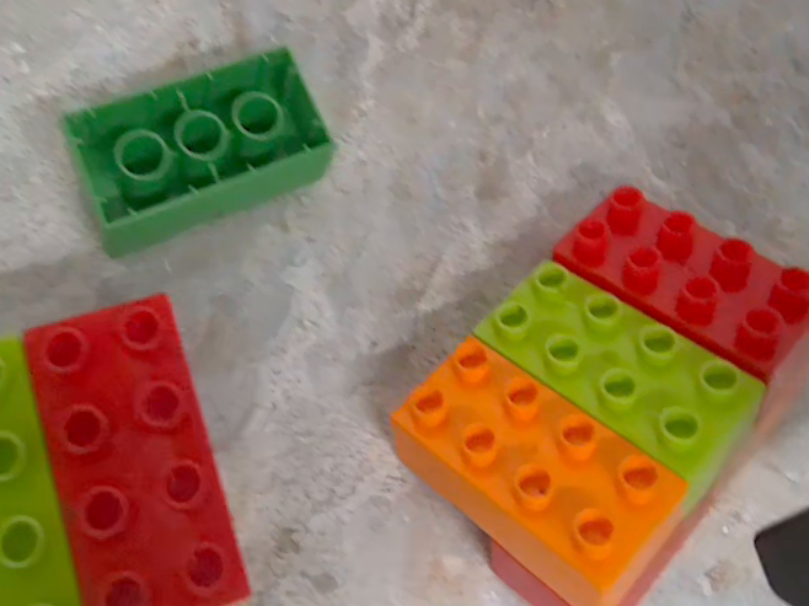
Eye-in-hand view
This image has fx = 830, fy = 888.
approx. length of the orange brick located at (563, 493) = 0.061 m
distance from camera to the orange brick located at (563, 493) = 0.179 m
the orange brick located at (563, 493) measured width = 0.033 m
